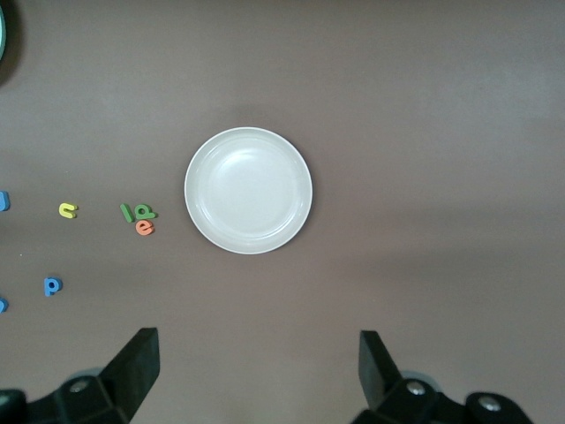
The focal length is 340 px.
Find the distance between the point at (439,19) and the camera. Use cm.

49.7

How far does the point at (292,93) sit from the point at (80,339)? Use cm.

57.6

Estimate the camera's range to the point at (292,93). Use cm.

52.3

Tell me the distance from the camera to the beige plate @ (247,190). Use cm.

55.1

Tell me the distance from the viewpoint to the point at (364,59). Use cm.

51.1

